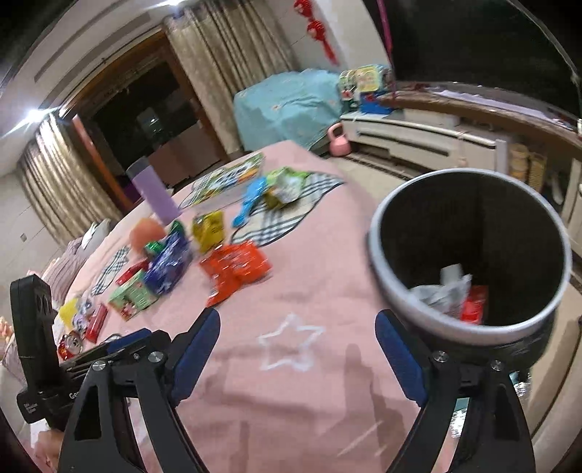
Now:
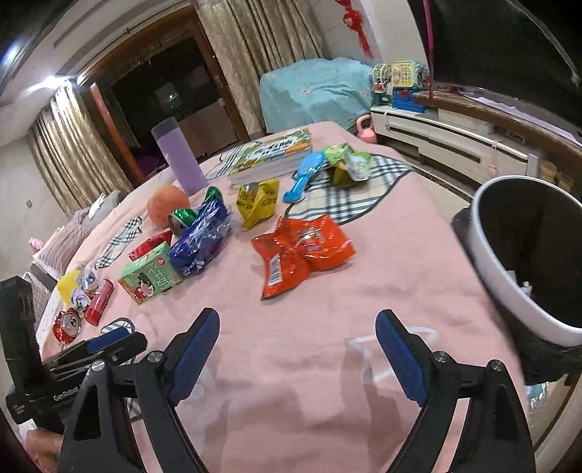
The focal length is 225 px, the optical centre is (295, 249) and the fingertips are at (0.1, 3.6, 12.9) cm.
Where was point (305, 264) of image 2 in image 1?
[234, 279]
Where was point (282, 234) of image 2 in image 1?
[215, 258]
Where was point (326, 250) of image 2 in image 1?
[248, 267]
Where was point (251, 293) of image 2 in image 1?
[199, 304]
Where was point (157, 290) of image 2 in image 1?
[139, 308]
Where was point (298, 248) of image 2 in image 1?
[228, 268]
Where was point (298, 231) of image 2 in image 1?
[228, 254]
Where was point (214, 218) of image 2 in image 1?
[176, 247]
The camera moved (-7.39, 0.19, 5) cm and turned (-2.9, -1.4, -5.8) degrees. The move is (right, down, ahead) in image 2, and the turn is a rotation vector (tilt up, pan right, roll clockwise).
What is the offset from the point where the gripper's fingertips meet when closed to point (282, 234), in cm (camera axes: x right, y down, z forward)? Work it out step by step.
In image 1: (215, 258)
Lens distortion: small
Without the rotation = (215, 258) rotated by (2.9, 1.4, 5.8) degrees = (221, 239)
Disparity in x = 221 − 282 = -61 px
Pixels from centre = 221 − 295 = -74 px
Depth = (focal length × move right − pixels from centre × move ahead) / disparity = (225 × (-7.39) − (-74) × 5) / (-61) = (-1662.75 − (-370)) / (-61) = -1292.75 / (-61) = 21.2 cm
Right of the camera = (x − centre x) × depth / focal length = (282 − 295) × 21.2 / 225 = -1.2 cm
Down from the camera = (y − centre y) × depth / focal length = (234 − 249) × 21.2 / 225 = -1.4 cm
From the fingertips = (right, down, depth) − fingertips = (-1.2, -1.4, 21.2) − (0.1, 3.6, 12.9) = (-1.3, -5.0, 8.3) cm
Is that point where the fingertips would close? no
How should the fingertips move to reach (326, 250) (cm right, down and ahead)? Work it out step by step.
In image 1: (248, 267)
Lens distortion: small
Without the rotation = (248, 267) rotated by (2.9, 1.4, 5.8) degrees = (253, 251)
Disparity in x = 253 − 326 = -73 px
Pixels from centre = 253 − 295 = -42 px
Depth = (focal length × move right − pixels from centre × move ahead) / disparity = (225 × (-7.39) − (-42) × 5) / (-73) = (-1662.75 − (-210)) / (-73) = -1452.75 / (-73) = 19.9 cm
Right of the camera = (x − centre x) × depth / focal length = (326 − 295) × 19.9 / 225 = 2.7 cm
Down from the camera = (y − centre y) × depth / focal length = (250 − 249) × 19.9 / 225 = 0.1 cm
From the fingertips = (right, down, depth) − fingertips = (2.7, 0.1, 19.9) − (0.1, 3.6, 12.9) = (2.6, -3.5, 7.0) cm
Is that point where the fingertips would close? no
